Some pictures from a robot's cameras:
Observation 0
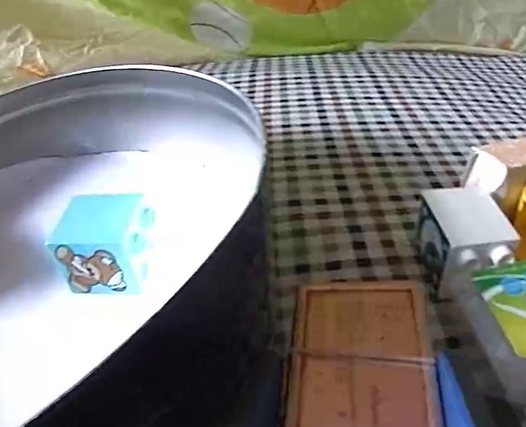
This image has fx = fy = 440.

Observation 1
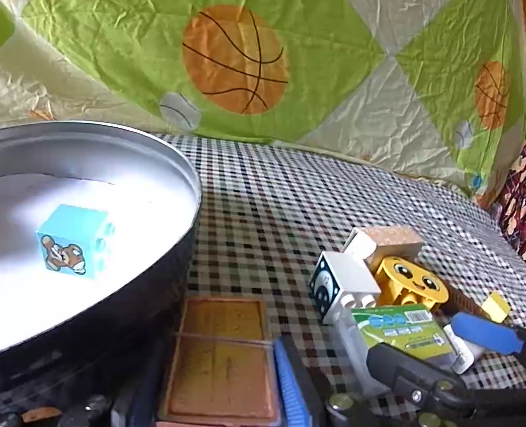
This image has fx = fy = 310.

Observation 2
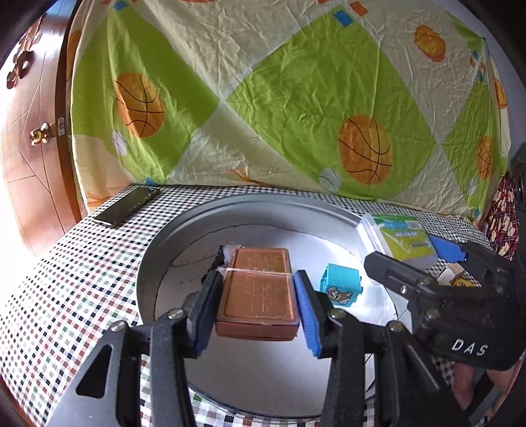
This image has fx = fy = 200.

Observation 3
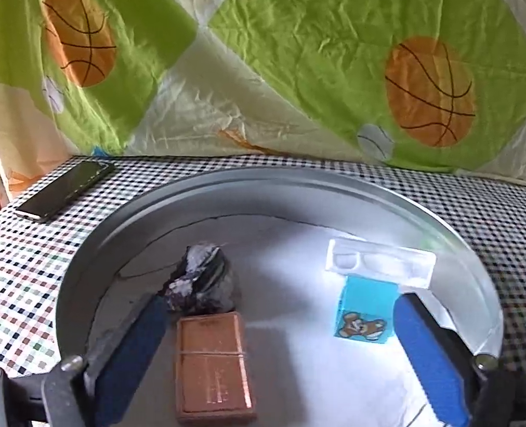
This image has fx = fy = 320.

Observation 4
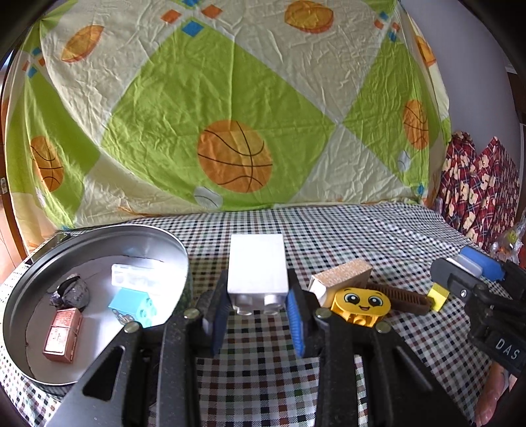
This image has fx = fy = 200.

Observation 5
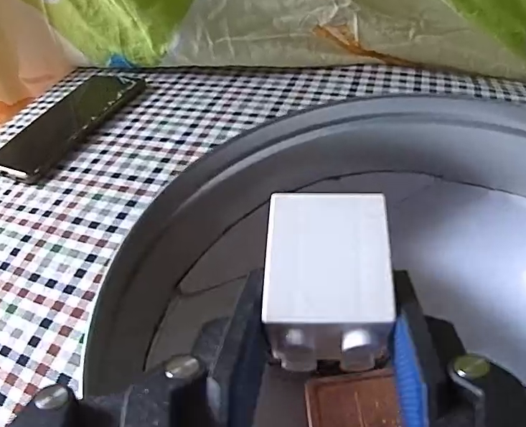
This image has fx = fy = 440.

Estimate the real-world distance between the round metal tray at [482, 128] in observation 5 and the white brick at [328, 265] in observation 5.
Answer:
6.4 inches
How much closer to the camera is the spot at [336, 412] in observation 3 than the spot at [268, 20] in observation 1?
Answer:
8.2 inches
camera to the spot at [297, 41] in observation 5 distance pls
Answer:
15.0 inches
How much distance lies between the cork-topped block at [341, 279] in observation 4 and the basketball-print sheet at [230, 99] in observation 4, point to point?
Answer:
14.3 inches
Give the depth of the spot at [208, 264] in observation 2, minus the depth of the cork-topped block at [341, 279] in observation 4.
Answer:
1.6 inches
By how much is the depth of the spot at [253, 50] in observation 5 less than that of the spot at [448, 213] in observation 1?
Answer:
3.4 inches
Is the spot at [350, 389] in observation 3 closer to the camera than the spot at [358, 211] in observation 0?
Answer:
yep
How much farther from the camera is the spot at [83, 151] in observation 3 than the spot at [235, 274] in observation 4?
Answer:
14.3 inches
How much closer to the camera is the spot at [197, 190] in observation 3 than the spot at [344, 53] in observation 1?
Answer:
5.1 inches
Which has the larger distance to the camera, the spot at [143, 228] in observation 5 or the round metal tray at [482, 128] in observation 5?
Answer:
the round metal tray at [482, 128] in observation 5
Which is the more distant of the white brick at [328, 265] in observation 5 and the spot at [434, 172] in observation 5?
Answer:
the spot at [434, 172] in observation 5
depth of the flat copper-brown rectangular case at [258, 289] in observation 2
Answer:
4.2 inches
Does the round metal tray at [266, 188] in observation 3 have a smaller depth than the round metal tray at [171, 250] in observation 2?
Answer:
nope
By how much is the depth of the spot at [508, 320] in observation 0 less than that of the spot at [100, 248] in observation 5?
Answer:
4.6 inches
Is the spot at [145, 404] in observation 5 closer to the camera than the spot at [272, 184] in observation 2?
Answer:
yep
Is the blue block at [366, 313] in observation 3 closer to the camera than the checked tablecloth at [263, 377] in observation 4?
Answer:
nope
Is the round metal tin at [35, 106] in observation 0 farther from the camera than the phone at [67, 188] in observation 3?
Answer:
nope
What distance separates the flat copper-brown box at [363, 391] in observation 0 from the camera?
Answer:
4.1 inches
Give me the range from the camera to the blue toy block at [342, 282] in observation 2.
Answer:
7.1 inches
